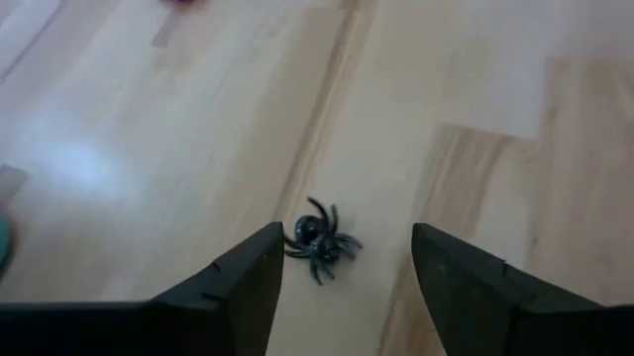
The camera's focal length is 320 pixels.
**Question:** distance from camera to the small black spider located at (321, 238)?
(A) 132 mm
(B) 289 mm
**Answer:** A

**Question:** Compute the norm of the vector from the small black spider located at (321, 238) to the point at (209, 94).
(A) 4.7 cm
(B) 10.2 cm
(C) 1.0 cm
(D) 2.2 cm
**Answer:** B

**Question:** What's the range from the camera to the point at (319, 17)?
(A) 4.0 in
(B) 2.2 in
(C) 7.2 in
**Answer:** C

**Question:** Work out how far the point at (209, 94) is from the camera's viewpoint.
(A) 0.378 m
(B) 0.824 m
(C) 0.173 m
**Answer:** C

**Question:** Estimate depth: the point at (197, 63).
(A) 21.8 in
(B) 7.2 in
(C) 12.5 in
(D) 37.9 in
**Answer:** B

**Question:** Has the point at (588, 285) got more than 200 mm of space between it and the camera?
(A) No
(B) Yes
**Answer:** A

